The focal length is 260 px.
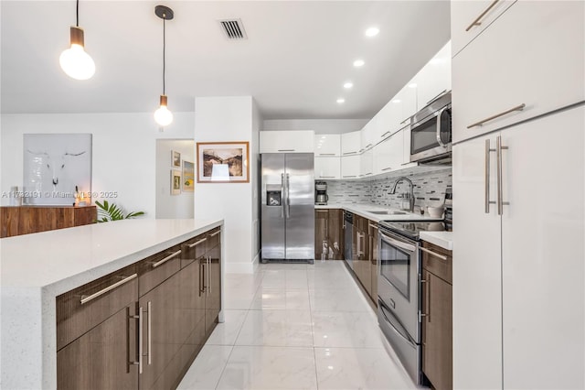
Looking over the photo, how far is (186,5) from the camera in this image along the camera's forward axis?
2023 millimetres

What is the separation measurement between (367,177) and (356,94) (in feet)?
4.09

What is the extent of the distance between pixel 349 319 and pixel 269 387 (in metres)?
1.11

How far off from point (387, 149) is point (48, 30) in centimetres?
349

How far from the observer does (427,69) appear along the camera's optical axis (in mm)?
2072

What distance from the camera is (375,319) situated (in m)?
2.46

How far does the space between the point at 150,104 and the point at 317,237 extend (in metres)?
3.64

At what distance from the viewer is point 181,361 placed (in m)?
1.58

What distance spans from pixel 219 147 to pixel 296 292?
2358mm

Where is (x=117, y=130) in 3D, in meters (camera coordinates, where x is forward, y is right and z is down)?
(4.95, -3.29, -1.21)

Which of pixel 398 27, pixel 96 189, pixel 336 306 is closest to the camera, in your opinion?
pixel 398 27

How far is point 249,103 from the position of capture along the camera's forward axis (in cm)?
394

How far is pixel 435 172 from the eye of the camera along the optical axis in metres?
2.86

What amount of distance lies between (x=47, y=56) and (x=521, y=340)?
439 centimetres

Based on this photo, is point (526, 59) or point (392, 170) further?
point (392, 170)

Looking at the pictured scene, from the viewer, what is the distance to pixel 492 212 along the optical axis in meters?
1.01

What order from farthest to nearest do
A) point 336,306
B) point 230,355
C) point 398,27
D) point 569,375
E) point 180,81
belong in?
point 180,81 → point 336,306 → point 398,27 → point 230,355 → point 569,375

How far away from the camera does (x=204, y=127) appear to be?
13.1 feet

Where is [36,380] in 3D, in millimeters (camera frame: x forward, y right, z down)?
(661, -643, 464)

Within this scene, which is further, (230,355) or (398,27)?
(398,27)

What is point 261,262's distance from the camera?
4461mm

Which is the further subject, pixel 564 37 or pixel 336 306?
pixel 336 306

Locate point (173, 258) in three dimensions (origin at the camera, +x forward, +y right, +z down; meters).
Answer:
(1.45, -0.66, 0.35)
